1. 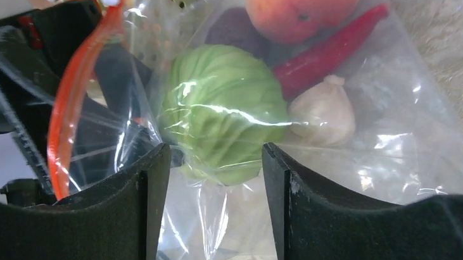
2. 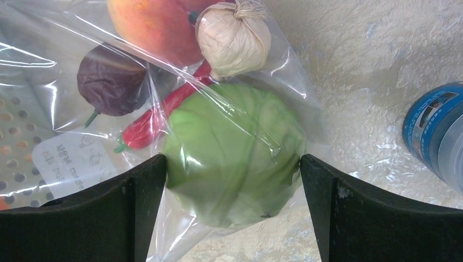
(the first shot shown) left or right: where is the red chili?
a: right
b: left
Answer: a
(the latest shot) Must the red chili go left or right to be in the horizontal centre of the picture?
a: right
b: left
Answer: a
